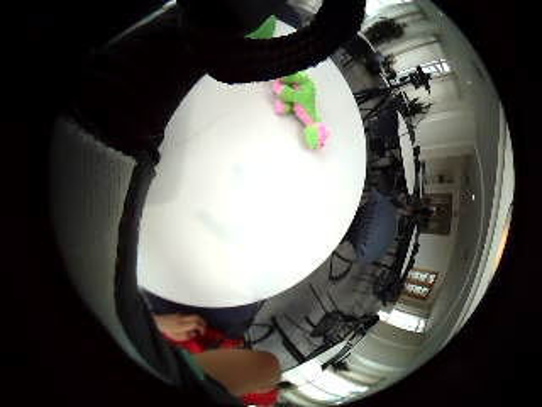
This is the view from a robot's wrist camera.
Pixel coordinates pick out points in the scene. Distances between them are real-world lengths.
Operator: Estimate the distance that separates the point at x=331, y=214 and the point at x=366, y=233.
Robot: 73.6 centimetres
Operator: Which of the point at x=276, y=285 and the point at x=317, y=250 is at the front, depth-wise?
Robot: the point at x=276, y=285
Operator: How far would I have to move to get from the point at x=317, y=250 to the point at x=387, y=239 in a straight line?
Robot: 97.7 centimetres
